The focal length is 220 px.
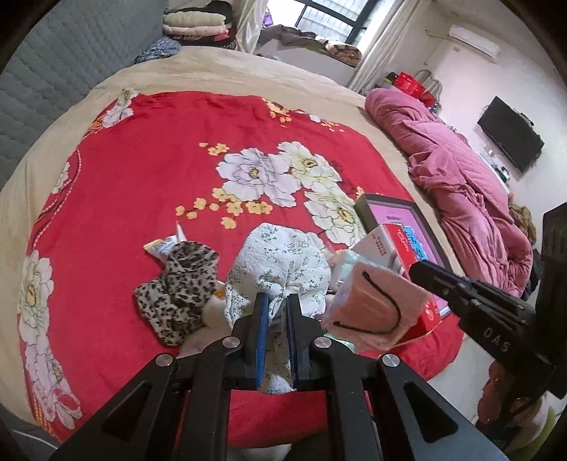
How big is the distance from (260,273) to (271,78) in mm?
1126

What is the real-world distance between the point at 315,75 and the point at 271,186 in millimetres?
1501

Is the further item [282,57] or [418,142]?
[282,57]

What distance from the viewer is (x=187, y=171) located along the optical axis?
1.118 ft

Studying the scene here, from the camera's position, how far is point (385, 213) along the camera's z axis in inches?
18.74

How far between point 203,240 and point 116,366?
196 millimetres

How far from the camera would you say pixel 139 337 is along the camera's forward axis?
0.182m

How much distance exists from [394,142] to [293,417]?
119.7 centimetres

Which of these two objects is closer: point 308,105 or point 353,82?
point 308,105

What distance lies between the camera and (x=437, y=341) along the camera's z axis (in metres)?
0.320

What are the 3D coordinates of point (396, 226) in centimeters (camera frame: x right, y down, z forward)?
(18.8, -2.7, 31.9)

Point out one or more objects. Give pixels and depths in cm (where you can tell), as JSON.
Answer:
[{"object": "red floral blanket", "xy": [159, 170], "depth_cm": 32.1}, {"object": "leopard-print cloth", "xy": [181, 283], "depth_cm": 19.7}, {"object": "white floral quilted cloth", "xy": [283, 261], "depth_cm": 12.5}, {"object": "pink quilt", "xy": [461, 183], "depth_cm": 55.3}, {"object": "black cord", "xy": [398, 311]}]

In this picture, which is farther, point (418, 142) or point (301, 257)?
point (418, 142)

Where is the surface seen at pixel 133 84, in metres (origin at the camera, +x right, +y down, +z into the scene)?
(-0.497, -0.538, 0.468)

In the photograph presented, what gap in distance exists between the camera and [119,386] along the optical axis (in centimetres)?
14.2

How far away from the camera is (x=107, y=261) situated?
0.211 meters

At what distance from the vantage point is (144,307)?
0.186 meters

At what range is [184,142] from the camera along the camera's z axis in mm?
379
